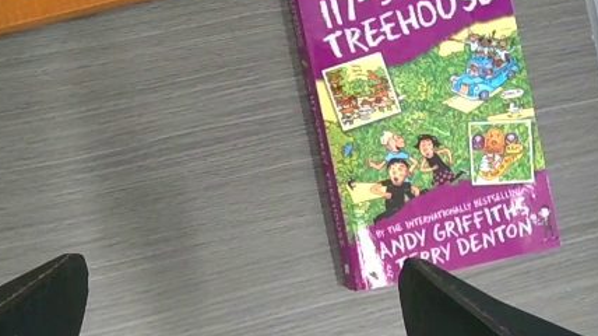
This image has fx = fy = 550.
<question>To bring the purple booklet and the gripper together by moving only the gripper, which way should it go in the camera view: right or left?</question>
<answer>right</answer>
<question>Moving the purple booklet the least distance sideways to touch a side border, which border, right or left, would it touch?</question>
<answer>right</answer>
